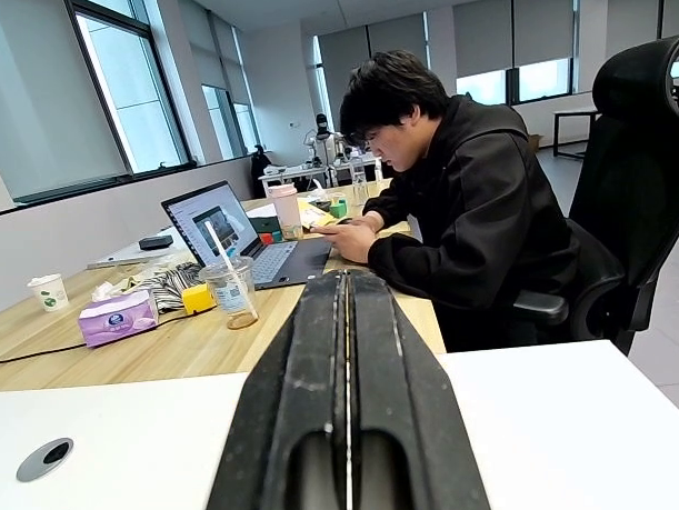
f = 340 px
Question: I want to know how far the tissue box near <117, 318> is from the camera. Measure in centimeters. Roughly is fine.
Answer: The camera is 66 centimetres from the tissue box near <117, 318>.

Question: ok so the spot at <402, 291> and the spot at <6, 438>, which one is further away from the camera in this shot
Answer: The spot at <402, 291> is further.

Question: Estimate the distance from the camera to the spot at <32, 353>. Measure in centimeters. Roughly is fine.
Answer: Its depth is about 69 centimetres.

Question: Please identify which of the spot at <499, 157> and the spot at <129, 275> is nearest the camera.
Answer: The spot at <499, 157> is nearer.

Question: What is the depth value of the spot at <463, 210>? Measure in centimeters. Roughly is fine.
Answer: 66 centimetres from the camera.

